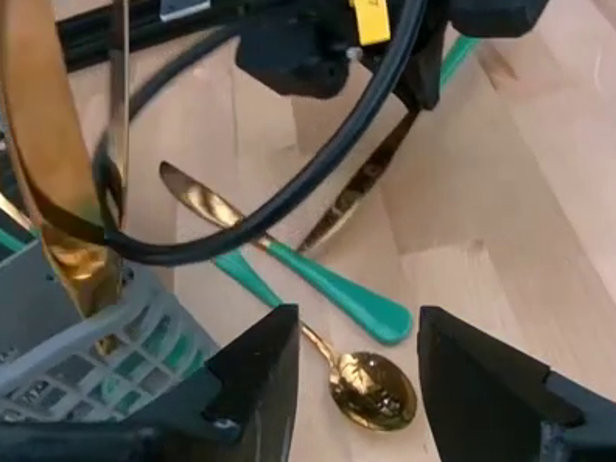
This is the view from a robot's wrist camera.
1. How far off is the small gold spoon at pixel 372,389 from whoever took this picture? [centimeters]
24.3
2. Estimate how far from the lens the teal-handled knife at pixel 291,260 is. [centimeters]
30.1
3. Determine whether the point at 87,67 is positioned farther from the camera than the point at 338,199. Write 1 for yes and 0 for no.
1
